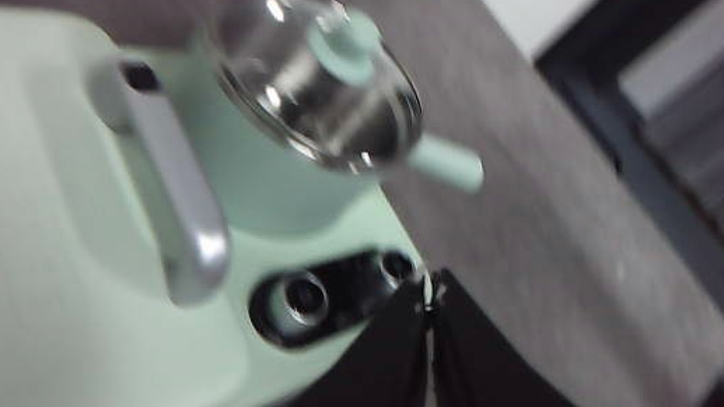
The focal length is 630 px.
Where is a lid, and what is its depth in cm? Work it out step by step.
Location: (301, 60)
Opposite edges: (219, 15), (418, 135)
Size in pixels = sqrt((418 - 219)^2 + (135 - 15)^2) = 232 px
Physical size ≈ 14.9 cm
Depth = focal length * physical size / size in pixels = 630 * 14.9 / 232 = 40.5 cm
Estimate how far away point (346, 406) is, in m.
0.08
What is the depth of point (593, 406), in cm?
60.1
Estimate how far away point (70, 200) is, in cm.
31.3
